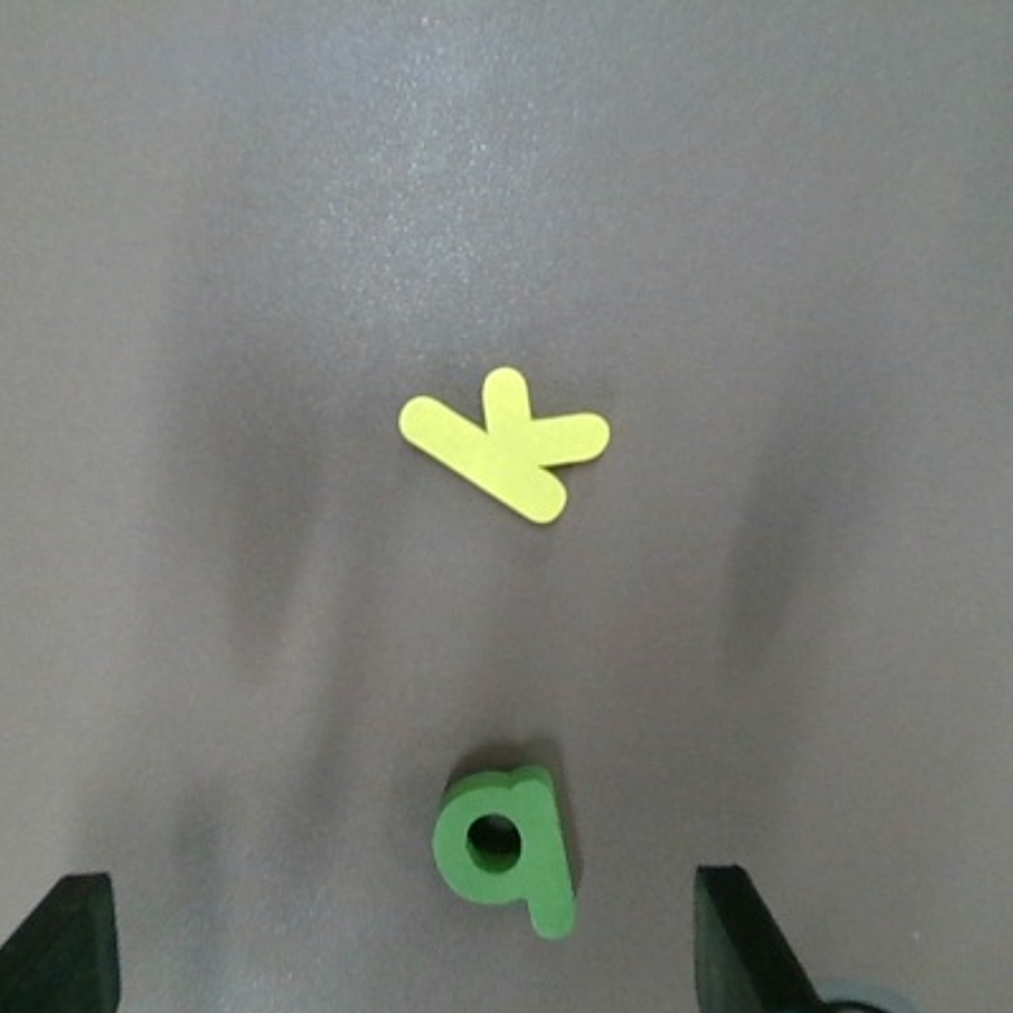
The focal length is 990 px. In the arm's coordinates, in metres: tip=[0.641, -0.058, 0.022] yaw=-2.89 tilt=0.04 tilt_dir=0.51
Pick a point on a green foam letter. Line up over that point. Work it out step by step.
Green foam letter: pixel (498, 834)
Going straight down, the gripper lands at: (421, 816)
Error right in the image ≈ 0.015 m
Error up in the image ≈ -0.003 m
Image right, in the arm's axes = (cos(yaw), sin(yaw)) = (cos(-2.89), sin(-2.89)) = (-0.969, -0.249)
Image up, in the arm's axes = (-sin(yaw), cos(yaw)) = (0.249, -0.969)
Move = error right × image right + error up × image up = 0.015 × (-0.969, -0.249) + (-0.003) × (0.249, -0.969) = (-0.015, -0.001) m
Target = tip + move = (0.641, -0.058) + (-0.015, -0.001) = (0.626, -0.059) m
Distance to move = √((-0.015)² + (-0.001)²) = 0.015 m
Lined up to begin with (within 0.02 m)? 0.015 < 0.02, so yes
